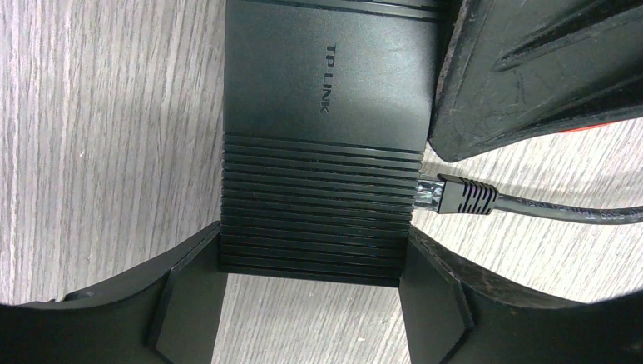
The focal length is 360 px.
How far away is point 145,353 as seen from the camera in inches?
2.89

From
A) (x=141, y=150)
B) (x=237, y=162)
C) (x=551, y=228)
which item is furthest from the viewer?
(x=551, y=228)

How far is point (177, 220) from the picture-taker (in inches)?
5.82

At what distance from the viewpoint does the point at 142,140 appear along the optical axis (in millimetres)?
136

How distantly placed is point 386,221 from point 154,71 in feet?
0.323

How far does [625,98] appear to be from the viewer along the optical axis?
0.282ft

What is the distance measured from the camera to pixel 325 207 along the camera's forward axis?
12.0 cm

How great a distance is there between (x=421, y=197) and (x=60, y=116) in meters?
0.137

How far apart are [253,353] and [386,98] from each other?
136mm

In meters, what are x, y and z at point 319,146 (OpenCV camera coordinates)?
(-0.001, -0.011, 0.113)

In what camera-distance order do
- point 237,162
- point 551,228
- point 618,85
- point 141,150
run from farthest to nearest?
point 551,228 → point 141,150 → point 237,162 → point 618,85

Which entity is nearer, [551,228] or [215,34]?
[215,34]

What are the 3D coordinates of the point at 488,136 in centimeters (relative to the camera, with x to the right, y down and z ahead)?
(5.1, -1.4, 10.9)

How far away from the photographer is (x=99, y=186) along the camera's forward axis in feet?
0.461

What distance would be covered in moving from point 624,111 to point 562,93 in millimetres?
14

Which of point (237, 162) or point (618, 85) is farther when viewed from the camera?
point (237, 162)

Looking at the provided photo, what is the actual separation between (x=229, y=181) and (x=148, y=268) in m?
0.037

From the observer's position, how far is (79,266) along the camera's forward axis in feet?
0.496

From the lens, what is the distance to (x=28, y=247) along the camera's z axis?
0.146 meters

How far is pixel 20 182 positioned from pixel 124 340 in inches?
4.43

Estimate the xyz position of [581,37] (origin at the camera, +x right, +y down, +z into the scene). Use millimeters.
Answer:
(59, -33, 82)

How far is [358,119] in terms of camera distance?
111mm

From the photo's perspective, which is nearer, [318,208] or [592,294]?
[318,208]
